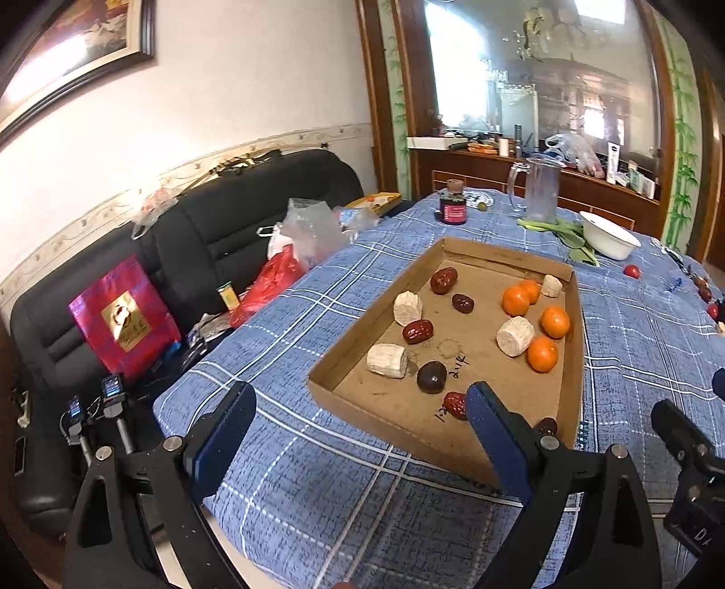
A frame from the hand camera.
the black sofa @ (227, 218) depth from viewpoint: 97.4 centimeters
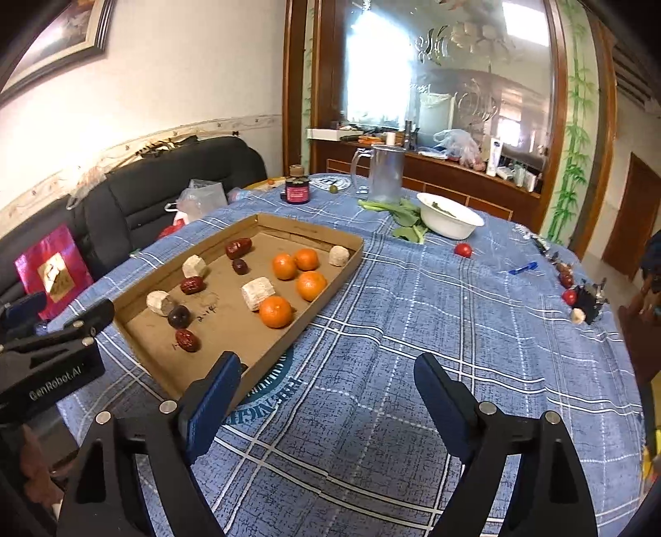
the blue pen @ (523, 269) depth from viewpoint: 38.4 centimeters
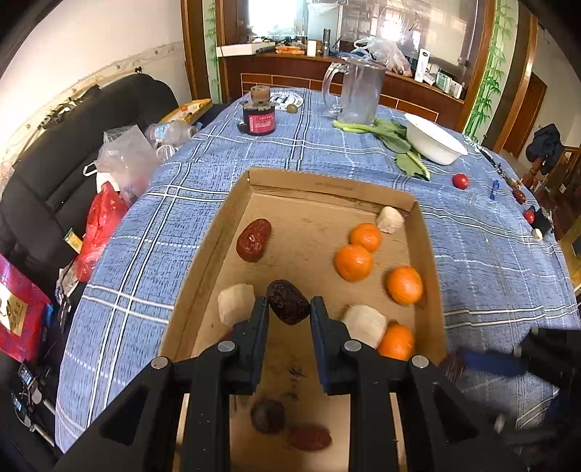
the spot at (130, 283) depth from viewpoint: 18.6 centimeters
